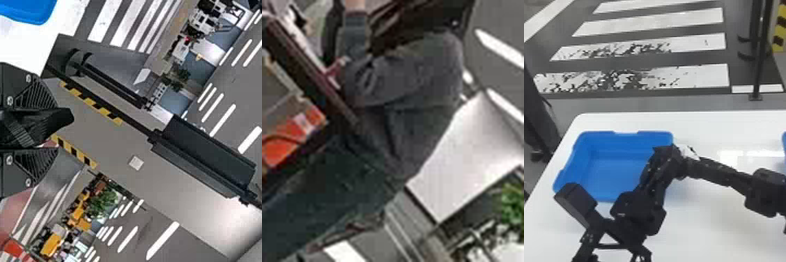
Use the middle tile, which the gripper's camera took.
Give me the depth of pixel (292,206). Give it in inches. 57.2
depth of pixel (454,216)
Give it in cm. 719.2
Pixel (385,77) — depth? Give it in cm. 139.8
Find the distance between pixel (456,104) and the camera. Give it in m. 1.525
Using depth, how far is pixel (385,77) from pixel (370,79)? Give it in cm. 3.9
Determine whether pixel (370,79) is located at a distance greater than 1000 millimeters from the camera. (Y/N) Y.
